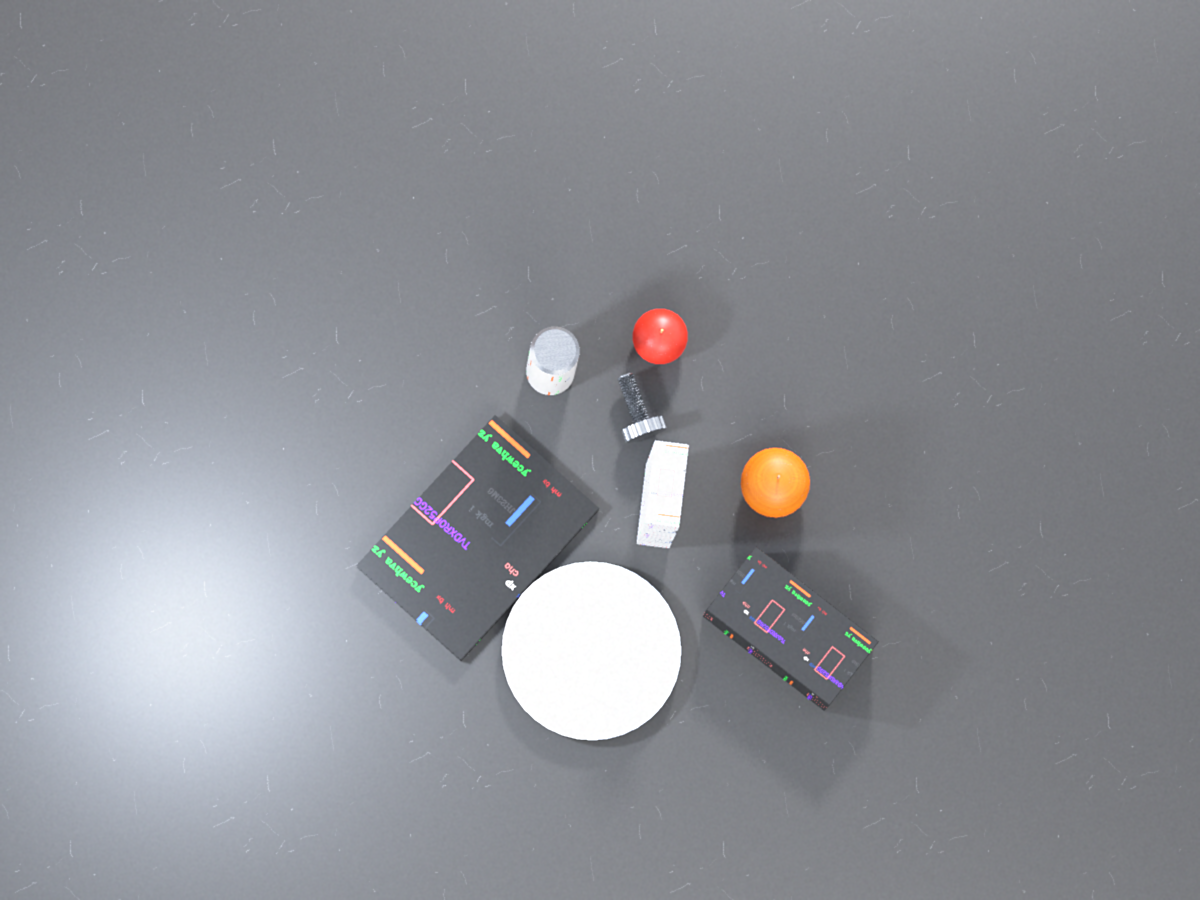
The camera's distance to the box near (662,494) comes out to 4.85 metres.
The camera is separated from the plate near (591,650) by 4.98 metres.
The distance from the camera to the can near (552,360) is 4.90 metres.
The z-distance from the camera to the bolt near (638,412) is 5.00 metres.
The scene depth at pixel (609,391) is 5.03 metres.
The 3D distance between the can near (552,360) and the box near (662,494) comes to 0.19 metres.
